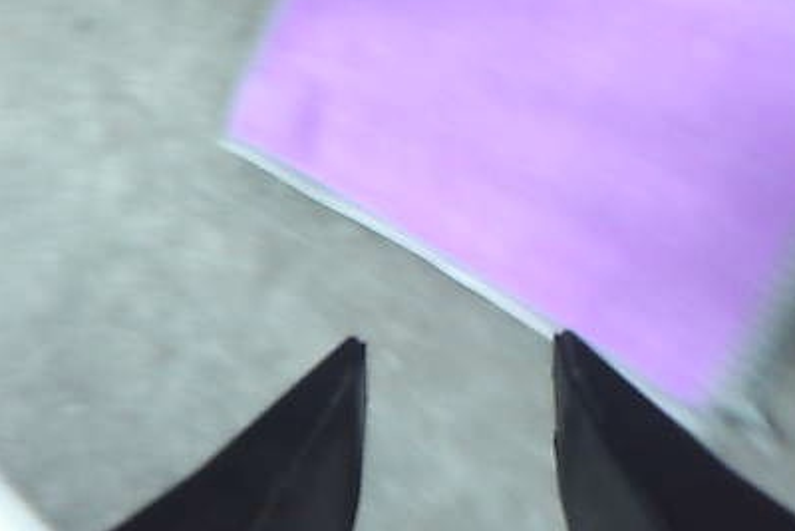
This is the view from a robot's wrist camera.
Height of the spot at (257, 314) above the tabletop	0.0cm
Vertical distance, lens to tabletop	26.0cm
